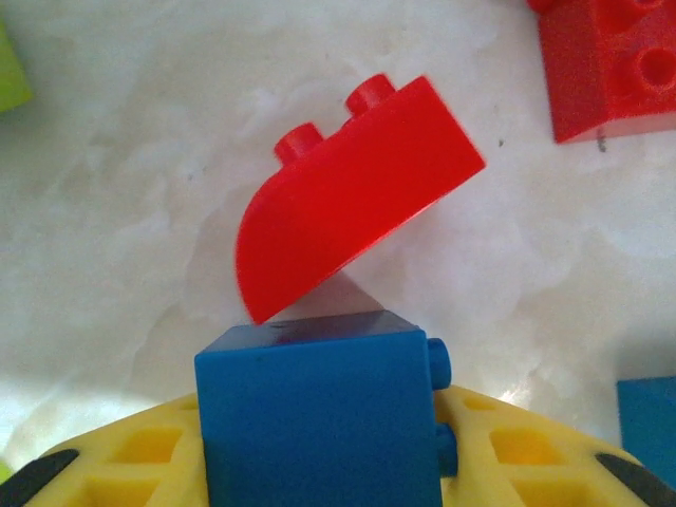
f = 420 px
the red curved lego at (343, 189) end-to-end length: 4.3 centimeters
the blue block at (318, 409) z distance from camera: 7.0 centimeters
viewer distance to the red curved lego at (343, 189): 6.8 centimeters
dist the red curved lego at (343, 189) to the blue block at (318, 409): 3.7 centimeters
